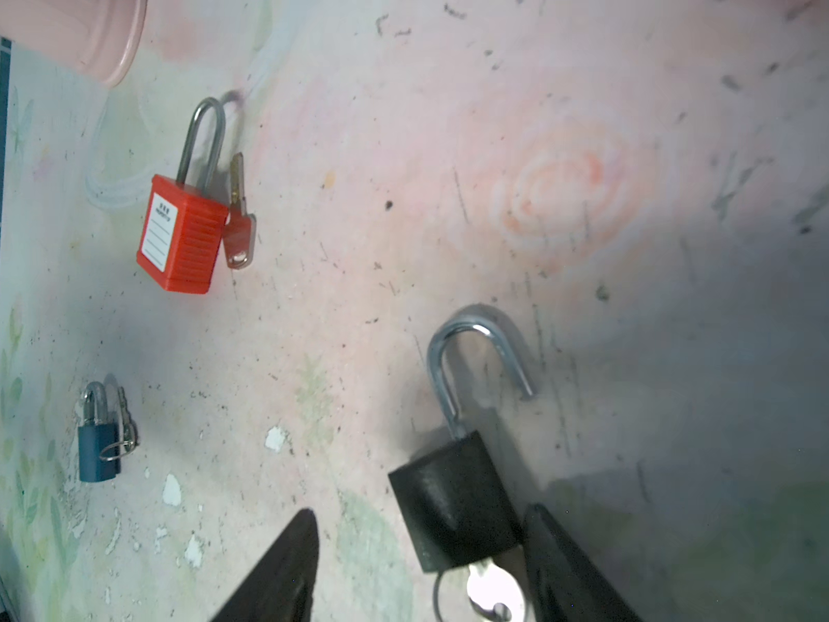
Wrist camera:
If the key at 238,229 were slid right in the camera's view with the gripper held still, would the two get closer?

Yes.

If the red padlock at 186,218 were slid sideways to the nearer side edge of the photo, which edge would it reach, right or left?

Left.

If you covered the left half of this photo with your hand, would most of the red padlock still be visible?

No.

